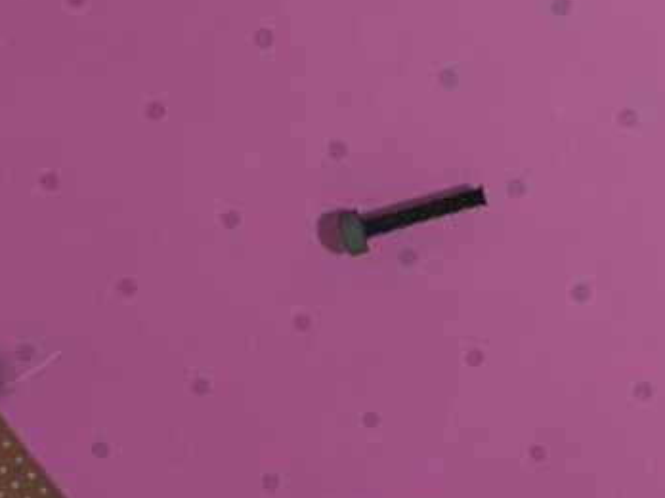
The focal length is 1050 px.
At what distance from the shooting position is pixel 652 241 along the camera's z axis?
1.176 ft

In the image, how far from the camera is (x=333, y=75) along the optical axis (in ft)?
1.152

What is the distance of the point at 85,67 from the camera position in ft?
1.162

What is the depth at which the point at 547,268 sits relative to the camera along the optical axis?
0.362 meters

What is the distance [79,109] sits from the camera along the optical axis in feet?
1.173

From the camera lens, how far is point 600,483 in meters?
0.379
